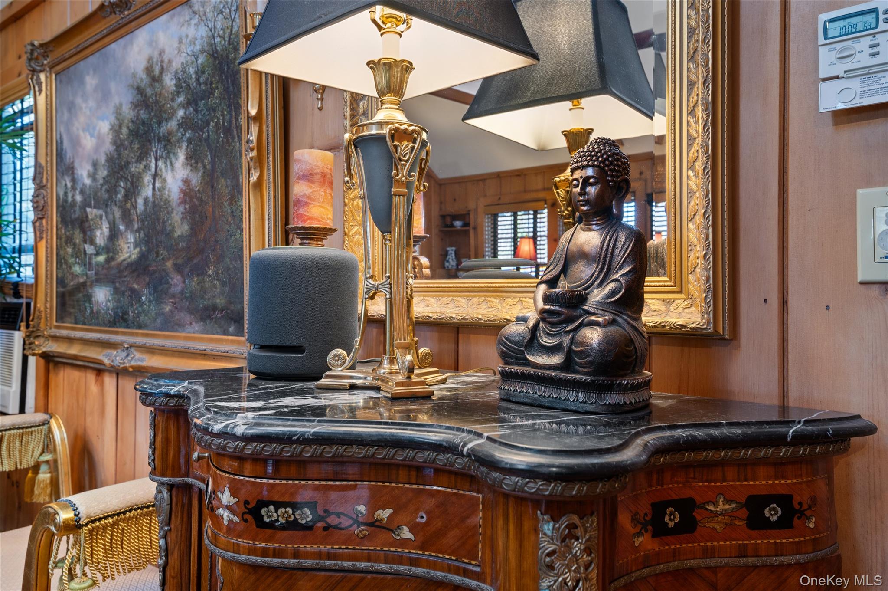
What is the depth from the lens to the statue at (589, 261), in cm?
83.5
